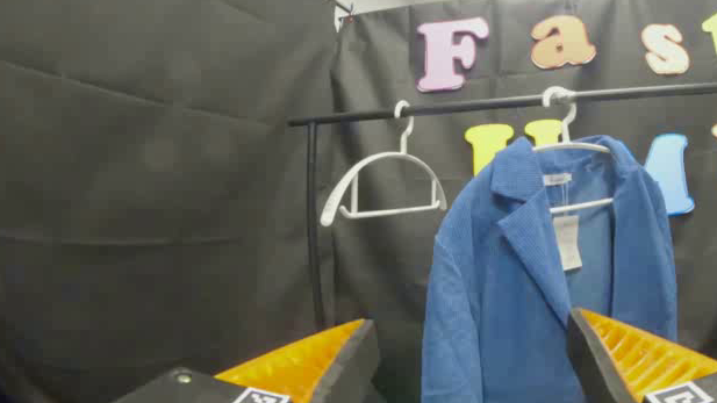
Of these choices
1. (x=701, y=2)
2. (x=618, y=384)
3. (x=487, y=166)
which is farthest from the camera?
(x=701, y=2)

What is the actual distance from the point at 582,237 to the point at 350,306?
1.045 metres

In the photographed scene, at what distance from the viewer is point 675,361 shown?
0.079 metres

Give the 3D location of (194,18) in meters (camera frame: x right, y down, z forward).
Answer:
(-0.598, -0.625, 1.020)

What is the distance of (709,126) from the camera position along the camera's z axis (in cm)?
79.9

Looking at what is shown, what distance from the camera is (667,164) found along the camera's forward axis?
3.031 ft

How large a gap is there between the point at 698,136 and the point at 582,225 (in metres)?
0.826

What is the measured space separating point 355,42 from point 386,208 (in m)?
0.852

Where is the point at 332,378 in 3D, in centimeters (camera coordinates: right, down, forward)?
(-1.4, 7.1, 11.9)

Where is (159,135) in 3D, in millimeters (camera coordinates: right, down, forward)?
(-605, -177, 983)

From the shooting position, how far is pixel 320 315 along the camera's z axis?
80.7 centimetres

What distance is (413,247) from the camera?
132.0cm

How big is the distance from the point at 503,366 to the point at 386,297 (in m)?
0.890

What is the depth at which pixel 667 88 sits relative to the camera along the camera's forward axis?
0.401m

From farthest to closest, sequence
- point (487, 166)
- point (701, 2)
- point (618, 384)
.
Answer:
point (701, 2), point (487, 166), point (618, 384)

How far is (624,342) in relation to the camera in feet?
0.354

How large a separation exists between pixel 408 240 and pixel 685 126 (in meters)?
1.091

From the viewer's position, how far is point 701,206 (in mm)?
827

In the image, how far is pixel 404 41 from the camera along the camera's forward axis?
1.437 meters

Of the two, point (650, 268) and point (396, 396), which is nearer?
point (650, 268)

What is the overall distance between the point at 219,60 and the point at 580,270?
1.226m

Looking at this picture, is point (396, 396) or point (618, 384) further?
point (396, 396)
